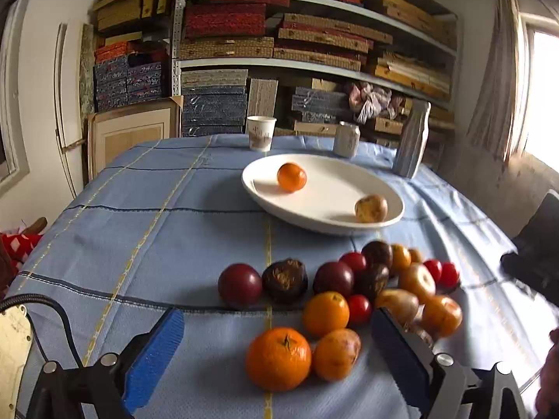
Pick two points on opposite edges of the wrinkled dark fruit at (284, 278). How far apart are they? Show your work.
Actual size ≈ 4.1 cm
Edges: (280, 260), (290, 303)
Size in the image = √((290 − 280)² + (303 − 260)²) = 44 px
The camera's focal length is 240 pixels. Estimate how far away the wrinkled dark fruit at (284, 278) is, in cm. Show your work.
Distance = focal length × actual size ÷ size in the image = 240 × 4.1 ÷ 44 = 22.4 cm
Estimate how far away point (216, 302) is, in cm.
20.9
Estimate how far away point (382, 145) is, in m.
1.333
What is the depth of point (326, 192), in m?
0.395
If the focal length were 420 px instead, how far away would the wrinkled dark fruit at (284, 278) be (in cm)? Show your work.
Distance = focal length × actual size ÷ size in the image = 420 × 4.1 ÷ 44 = 39.1 cm
